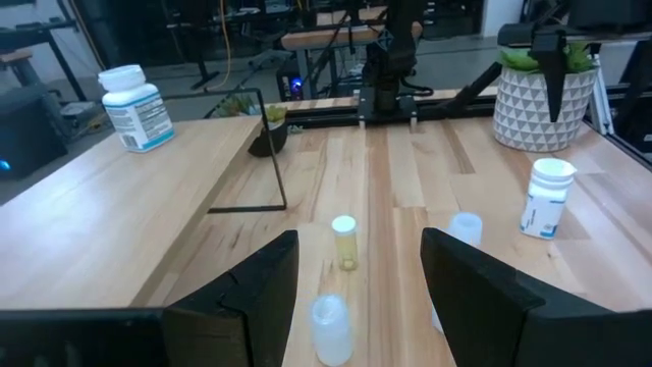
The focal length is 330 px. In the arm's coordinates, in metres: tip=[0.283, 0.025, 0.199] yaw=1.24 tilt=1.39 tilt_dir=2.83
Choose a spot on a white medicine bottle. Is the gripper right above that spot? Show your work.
White medicine bottle: pixel (132, 101)
Going straight down, the gripper lands: below the image
Error right in the image ≈ -0.211 m
Error up in the image ≈ 0.245 m
Image right, in the arm's axes = (cos(yaw), sin(yaw)) = (cos(1.24), sin(1.24)) = (0.325, 0.946)
Image up, in the arm's axes = (-sin(yaw), cos(yaw)) = (-0.946, 0.325)
Move = error right × image right + error up × image up = -0.211 × (0.325, 0.946) + 0.245 × (-0.946, 0.325) = (-0.300, -0.120) m
Target = tip + move = (0.283, 0.025) + (-0.300, -0.120) = (-0.017, -0.095) m
Distance to move = √((-0.300)² + (-0.120)²) = 0.323 m
Lined up (within 0.02 m)? 0.323 ≥ 0.02, so no
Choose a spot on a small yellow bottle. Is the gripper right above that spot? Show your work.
Small yellow bottle: pixel (344, 222)
Going straight down, the gripper lands: below the image
Error right in the image ≈ -0.009 m
Error up in the image ≈ 0.202 m
Image right, in the arm's axes = (cos(yaw), sin(yaw)) = (cos(1.24), sin(1.24)) = (0.325, 0.946)
Image up, in the arm's axes = (-sin(yaw), cos(yaw)) = (-0.946, 0.325)
Move = error right × image right + error up × image up = -0.009 × (0.325, 0.946) + 0.202 × (-0.946, 0.325) = (-0.194, 0.057) m
Target = tip + move = (0.283, 0.025) + (-0.194, 0.057) = (0.089, 0.082) m
Distance to move = √((-0.194)² + 0.057²) = 0.202 m
Lined up (within 0.02 m)? 0.202 ≥ 0.02, so no
